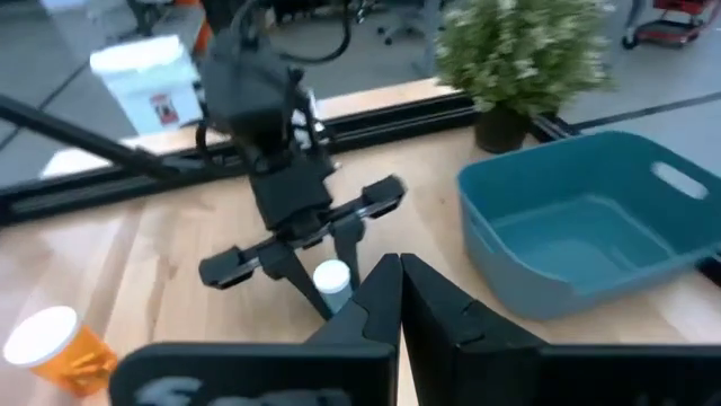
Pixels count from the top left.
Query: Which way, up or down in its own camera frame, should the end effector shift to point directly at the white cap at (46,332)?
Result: down
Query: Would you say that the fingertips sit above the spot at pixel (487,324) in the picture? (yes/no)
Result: Yes.
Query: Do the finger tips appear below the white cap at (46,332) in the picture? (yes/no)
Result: No.
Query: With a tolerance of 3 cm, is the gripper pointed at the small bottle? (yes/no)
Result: No.
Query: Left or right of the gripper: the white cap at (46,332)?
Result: left
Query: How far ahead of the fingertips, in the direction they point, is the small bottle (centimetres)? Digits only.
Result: 12.7
